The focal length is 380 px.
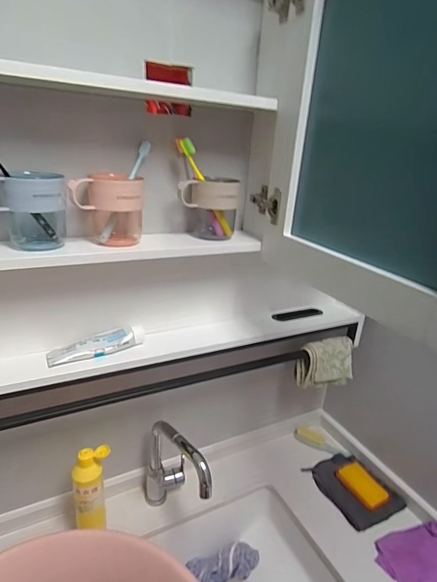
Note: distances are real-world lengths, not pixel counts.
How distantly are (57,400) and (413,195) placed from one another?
2.368 ft

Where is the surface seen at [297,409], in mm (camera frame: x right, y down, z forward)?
(245, 369, 1167)

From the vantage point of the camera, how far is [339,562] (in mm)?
737

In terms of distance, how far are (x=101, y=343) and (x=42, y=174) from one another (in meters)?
0.29

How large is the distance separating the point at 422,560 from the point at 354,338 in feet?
1.49

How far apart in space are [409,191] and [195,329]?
1.705 ft

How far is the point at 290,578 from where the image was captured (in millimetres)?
807

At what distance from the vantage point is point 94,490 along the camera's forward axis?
67.6 cm

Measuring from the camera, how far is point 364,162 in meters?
0.54

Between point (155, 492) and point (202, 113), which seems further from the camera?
point (155, 492)

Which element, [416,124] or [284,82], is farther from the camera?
[284,82]

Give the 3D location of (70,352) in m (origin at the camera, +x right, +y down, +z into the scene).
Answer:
(-0.249, 0.104, 0.634)

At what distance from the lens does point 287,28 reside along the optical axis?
1.895 feet

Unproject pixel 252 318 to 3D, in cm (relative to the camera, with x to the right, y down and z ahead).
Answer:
(7.5, 6.1, 83.6)

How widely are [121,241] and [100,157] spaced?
135 mm

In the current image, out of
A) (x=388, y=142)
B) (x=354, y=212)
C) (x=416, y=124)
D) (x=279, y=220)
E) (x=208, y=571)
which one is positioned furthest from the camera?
(x=208, y=571)

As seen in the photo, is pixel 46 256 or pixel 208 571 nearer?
pixel 46 256

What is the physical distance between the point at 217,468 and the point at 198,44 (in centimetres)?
90.5

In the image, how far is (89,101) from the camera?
57.0cm

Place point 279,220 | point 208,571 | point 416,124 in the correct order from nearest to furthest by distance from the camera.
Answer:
point 416,124 → point 279,220 → point 208,571

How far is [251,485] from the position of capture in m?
0.91

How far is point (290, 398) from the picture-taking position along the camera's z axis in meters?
1.17

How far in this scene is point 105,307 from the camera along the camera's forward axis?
0.79 metres
